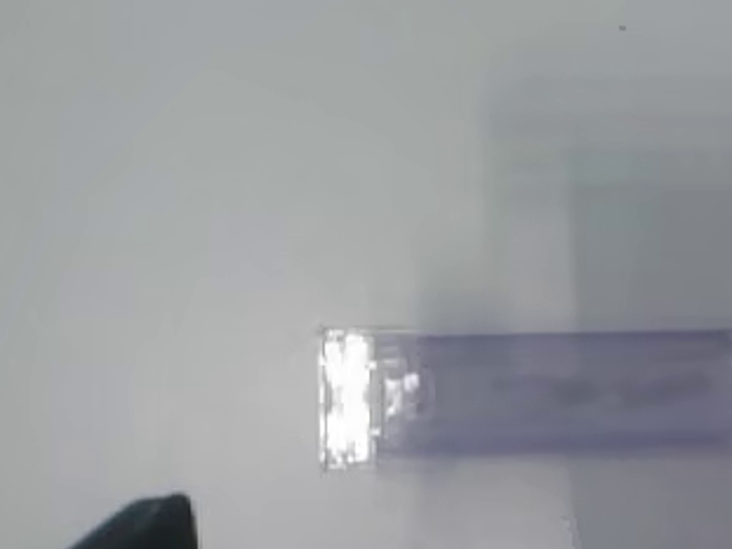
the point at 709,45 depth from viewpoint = 31.9 centimetres
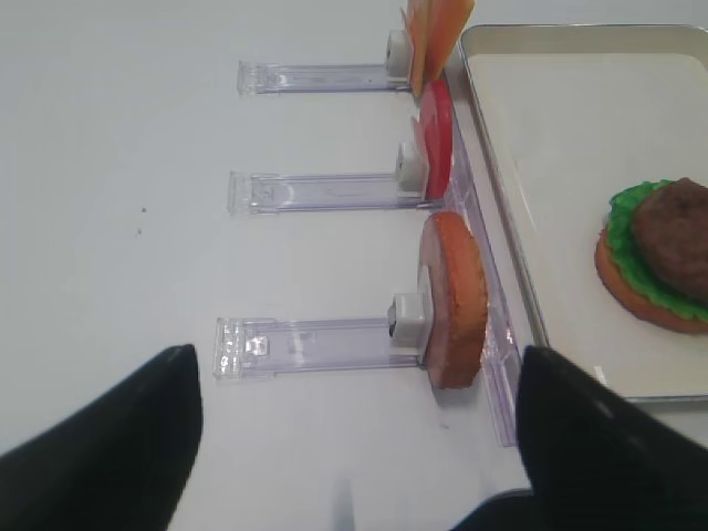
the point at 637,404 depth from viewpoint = 32.4 centimetres
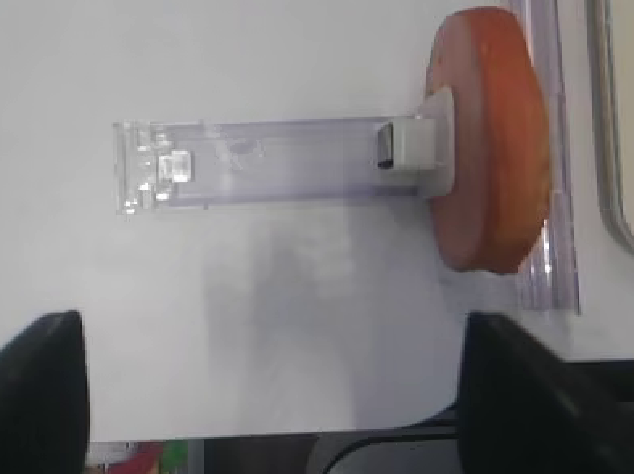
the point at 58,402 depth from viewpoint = 10.5 centimetres
